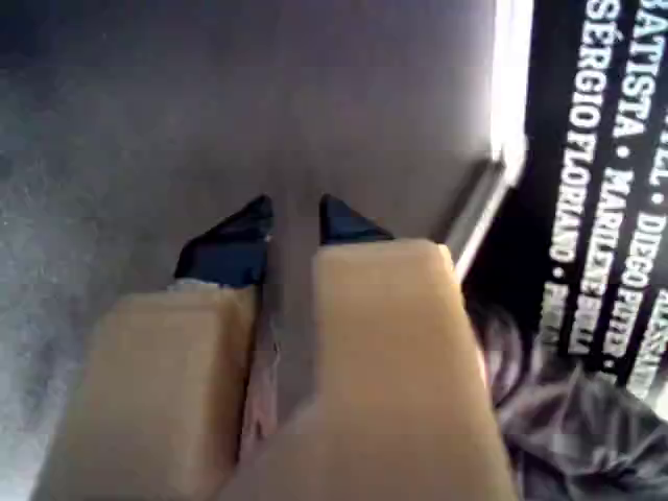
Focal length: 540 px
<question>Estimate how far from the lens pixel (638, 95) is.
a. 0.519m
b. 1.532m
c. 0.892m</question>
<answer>a</answer>
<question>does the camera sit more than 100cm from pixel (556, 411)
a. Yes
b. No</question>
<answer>b</answer>
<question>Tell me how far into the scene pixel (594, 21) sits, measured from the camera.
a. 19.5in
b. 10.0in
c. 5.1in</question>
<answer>a</answer>
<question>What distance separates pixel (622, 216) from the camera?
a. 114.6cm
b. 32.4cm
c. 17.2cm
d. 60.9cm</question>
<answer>d</answer>
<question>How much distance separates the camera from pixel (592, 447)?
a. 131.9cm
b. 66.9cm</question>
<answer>b</answer>
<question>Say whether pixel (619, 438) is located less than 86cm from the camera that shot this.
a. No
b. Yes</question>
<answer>b</answer>
